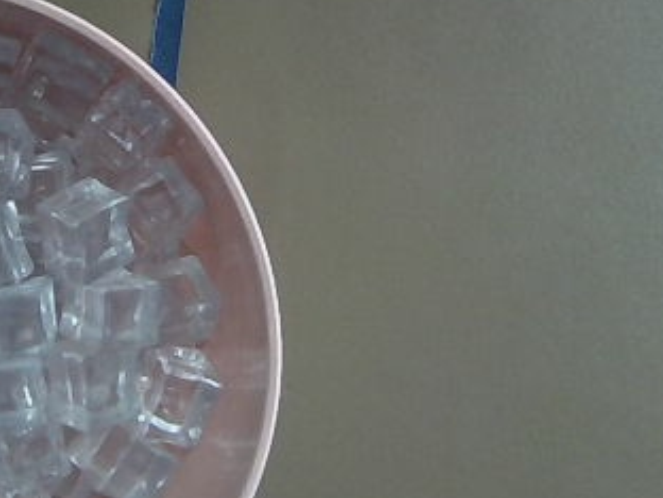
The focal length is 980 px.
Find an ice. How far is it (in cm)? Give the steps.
Pixel: (83, 218)
Edges: (79, 181), (92, 280)
Apparent size = √((92 - 79)² + (280 - 181)²) = 100 px
Physical size ≈ 3.0 cm
Depth = focal length × physical size / apparent size = 980 × 3.0 / 100 = 29.4 cm
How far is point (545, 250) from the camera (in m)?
0.350
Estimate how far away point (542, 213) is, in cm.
35.0
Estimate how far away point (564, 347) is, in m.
0.353
